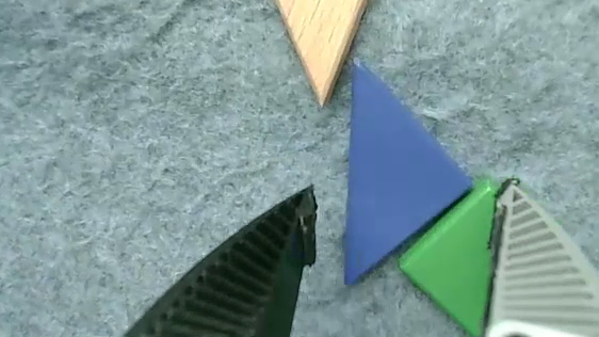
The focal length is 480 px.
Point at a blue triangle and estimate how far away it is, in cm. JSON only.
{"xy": [403, 179], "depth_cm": 13.2}
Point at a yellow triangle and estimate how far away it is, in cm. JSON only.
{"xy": [321, 0], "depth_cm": 12.5}
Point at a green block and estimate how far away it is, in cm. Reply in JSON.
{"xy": [446, 263], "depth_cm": 13.5}
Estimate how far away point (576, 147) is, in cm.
13.4
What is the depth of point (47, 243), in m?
0.16
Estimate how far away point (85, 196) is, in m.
0.15
